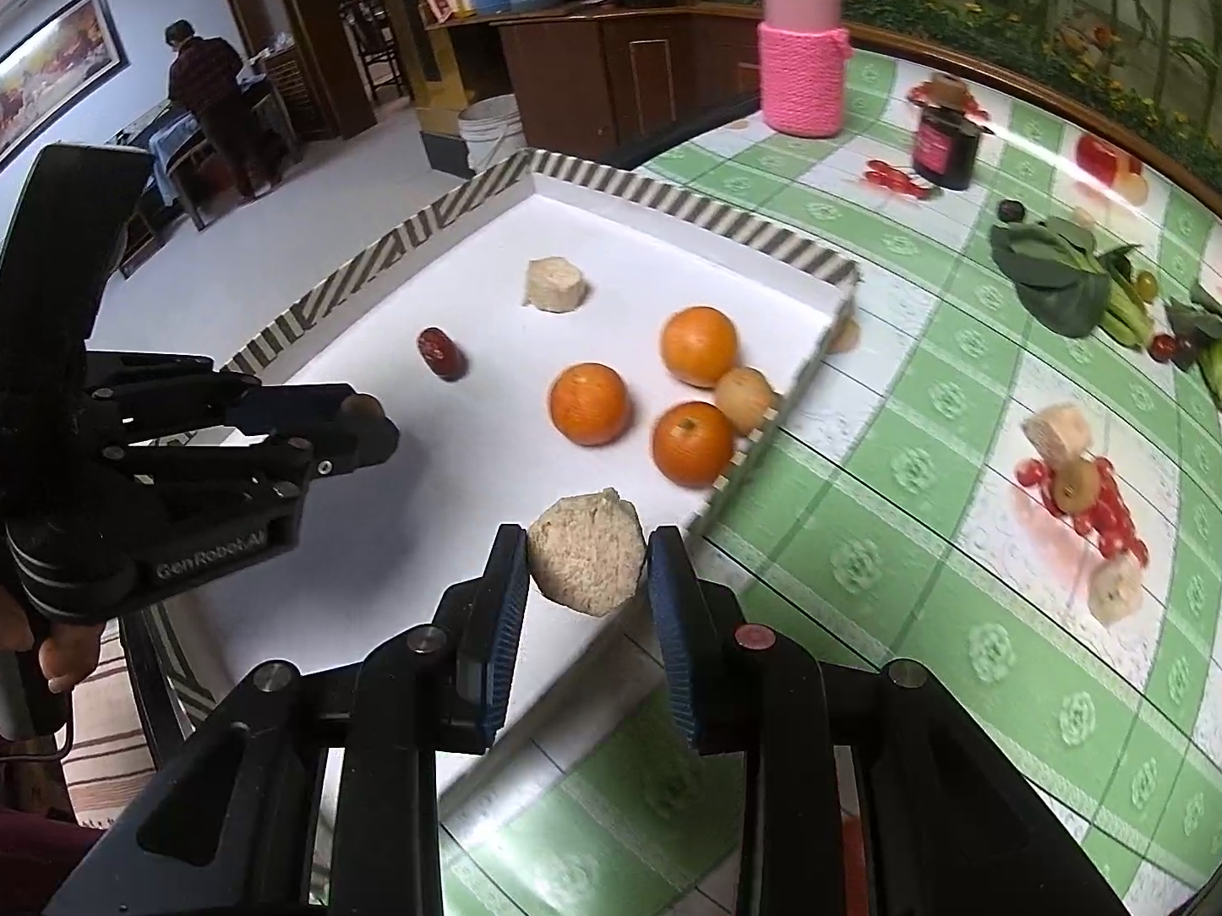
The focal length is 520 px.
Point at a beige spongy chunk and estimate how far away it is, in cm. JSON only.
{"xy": [555, 284], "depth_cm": 25.1}
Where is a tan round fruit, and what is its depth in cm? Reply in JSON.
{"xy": [744, 398], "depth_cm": 18.8}
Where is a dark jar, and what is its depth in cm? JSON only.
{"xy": [946, 144], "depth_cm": 29.3}
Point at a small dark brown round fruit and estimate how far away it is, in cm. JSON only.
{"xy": [361, 406], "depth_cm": 18.9}
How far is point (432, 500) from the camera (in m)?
0.205
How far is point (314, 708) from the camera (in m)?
0.061
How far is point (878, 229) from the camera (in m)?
0.288
